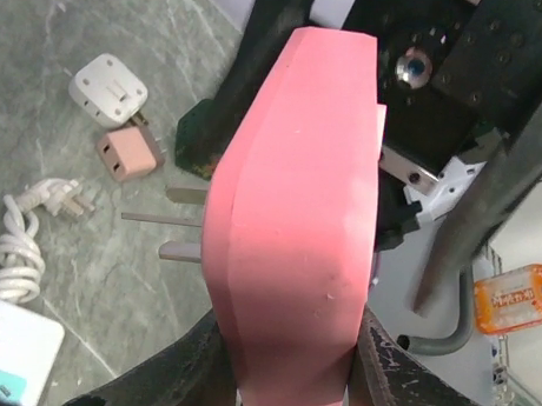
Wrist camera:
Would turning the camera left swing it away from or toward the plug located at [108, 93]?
toward
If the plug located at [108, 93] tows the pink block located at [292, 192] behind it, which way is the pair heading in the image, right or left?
left
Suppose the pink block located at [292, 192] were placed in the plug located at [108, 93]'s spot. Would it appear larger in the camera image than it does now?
no
